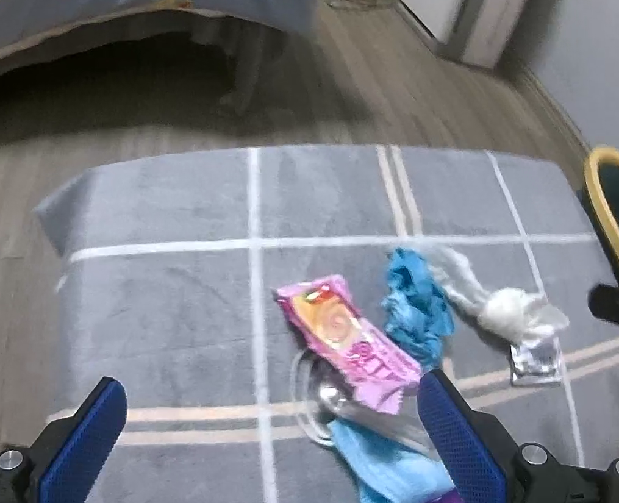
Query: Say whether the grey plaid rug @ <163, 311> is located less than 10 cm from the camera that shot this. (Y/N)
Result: N.
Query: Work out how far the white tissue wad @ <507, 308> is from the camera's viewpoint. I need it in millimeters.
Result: I'd say 243 mm.
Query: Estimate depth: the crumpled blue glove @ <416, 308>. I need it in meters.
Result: It's roughly 0.231 m from the lens.
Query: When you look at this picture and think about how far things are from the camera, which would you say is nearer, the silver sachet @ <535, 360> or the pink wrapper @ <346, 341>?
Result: Looks like the pink wrapper.
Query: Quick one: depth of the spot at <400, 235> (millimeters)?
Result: It's about 294 mm away.
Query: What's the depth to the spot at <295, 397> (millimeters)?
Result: Maybe 219 mm.
